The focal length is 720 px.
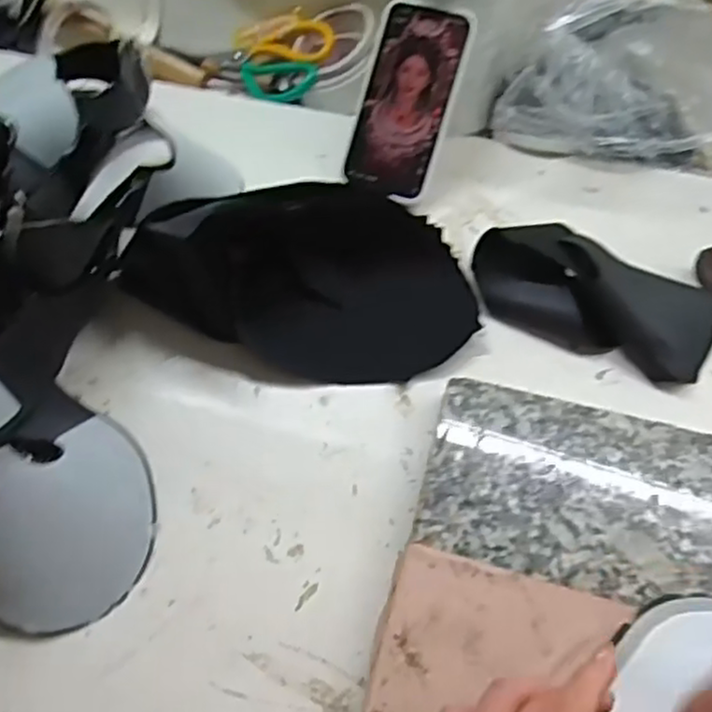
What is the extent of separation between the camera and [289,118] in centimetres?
68.1

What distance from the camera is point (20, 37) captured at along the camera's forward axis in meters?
0.800

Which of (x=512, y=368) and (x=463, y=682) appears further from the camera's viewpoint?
(x=512, y=368)

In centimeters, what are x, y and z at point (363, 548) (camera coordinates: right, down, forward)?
(0.5, 12.0, 45.8)

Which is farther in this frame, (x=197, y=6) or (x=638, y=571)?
(x=197, y=6)

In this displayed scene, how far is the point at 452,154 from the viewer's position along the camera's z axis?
0.666 m

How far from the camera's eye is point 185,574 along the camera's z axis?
45.0 centimetres

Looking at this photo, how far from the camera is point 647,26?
0.633 m

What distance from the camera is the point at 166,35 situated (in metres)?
0.819

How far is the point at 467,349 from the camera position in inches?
21.50

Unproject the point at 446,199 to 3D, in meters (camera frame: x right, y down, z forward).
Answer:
(0.080, -0.139, 0.637)

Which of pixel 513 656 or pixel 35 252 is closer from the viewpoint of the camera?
pixel 513 656

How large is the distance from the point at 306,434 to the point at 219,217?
0.539 feet

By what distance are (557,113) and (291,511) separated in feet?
1.302

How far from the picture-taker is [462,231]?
0.611 m

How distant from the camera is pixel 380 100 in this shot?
0.622m

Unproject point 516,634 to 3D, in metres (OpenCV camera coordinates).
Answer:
(0.088, 0.153, 0.404)

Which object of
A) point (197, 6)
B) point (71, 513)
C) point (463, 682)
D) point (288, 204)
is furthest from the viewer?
point (197, 6)

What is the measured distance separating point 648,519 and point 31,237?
43.1cm

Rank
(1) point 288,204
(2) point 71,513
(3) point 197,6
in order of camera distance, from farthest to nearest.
(3) point 197,6, (1) point 288,204, (2) point 71,513

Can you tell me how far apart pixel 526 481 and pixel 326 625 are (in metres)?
0.150

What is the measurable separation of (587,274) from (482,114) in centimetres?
22.5

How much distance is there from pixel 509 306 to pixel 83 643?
0.370m
